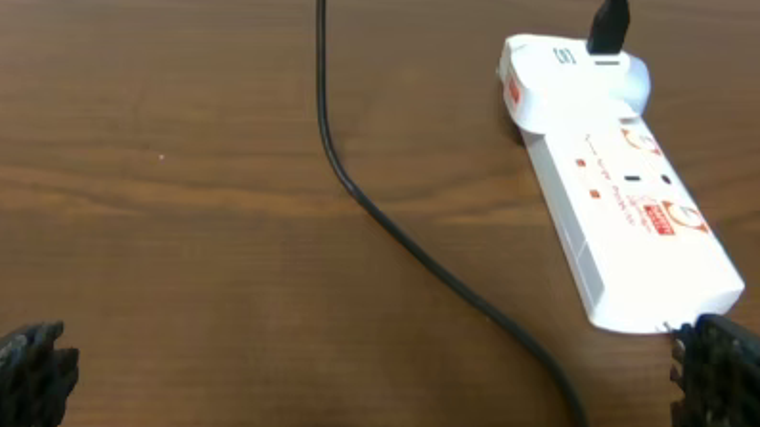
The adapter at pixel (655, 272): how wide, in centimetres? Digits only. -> 5.8
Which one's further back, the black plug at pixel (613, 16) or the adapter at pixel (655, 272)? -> black plug
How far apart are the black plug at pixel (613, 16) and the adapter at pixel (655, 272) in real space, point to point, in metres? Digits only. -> 0.132
